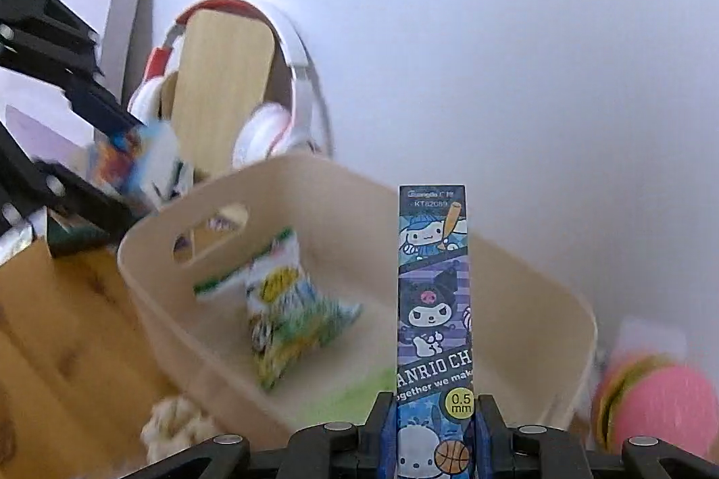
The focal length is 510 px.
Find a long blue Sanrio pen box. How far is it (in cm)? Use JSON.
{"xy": [435, 331], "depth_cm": 12.8}
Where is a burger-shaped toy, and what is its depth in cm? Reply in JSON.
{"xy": [658, 403], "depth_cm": 31.9}
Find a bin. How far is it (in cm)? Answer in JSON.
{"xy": [549, 305], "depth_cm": 36.9}
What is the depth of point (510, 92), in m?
0.39
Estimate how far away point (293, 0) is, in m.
0.42
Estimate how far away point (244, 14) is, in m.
0.43
